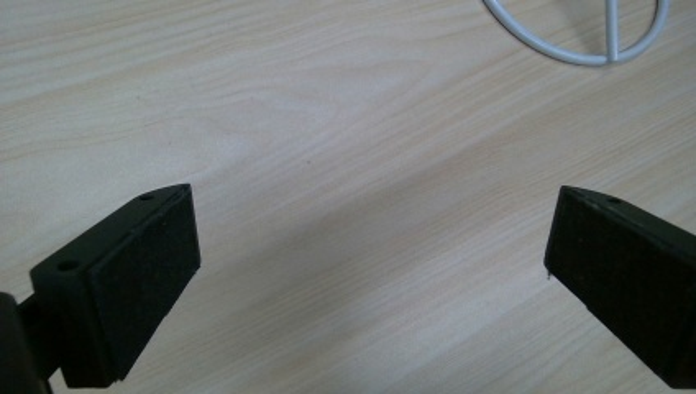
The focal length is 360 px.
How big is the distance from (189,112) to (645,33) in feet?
0.91

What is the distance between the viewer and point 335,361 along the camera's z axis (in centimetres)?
15.3

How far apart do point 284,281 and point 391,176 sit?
71 millimetres

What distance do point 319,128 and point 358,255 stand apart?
0.212ft

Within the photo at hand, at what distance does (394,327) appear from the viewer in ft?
0.53

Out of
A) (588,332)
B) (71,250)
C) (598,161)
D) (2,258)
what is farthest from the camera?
(598,161)

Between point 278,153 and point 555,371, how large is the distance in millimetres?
167

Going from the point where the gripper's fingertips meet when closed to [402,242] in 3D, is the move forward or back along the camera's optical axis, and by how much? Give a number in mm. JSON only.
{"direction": "forward", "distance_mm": 58}

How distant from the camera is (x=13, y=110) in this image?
0.514ft

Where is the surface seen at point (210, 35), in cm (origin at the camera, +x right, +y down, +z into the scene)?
(-6.9, -8.2, 17.9)

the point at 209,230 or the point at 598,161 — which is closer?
the point at 209,230

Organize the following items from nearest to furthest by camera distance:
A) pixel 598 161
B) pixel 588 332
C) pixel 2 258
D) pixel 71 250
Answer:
pixel 71 250 → pixel 2 258 → pixel 588 332 → pixel 598 161

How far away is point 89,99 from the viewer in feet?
0.54

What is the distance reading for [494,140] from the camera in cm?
19.0

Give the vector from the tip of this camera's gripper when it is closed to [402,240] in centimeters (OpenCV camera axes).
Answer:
(1.6, 1.9, 5.8)

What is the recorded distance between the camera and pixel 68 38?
0.17m

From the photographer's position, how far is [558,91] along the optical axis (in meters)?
0.20

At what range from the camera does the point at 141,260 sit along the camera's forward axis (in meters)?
0.07

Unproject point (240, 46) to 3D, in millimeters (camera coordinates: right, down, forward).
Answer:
(-55, -77, 180)

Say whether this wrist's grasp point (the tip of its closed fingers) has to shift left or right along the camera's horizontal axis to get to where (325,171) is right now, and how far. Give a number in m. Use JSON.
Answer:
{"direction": "left", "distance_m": 0.021}

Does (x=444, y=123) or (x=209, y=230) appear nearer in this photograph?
(x=209, y=230)

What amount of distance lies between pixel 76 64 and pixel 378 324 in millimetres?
185

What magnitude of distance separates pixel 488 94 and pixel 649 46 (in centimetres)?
11.7

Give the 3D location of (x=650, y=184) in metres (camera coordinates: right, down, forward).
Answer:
(0.171, -0.007, 0.200)

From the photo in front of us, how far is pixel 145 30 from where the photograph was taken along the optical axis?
0.17m

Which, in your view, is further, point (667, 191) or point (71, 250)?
point (667, 191)

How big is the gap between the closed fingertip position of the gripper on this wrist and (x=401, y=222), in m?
0.06
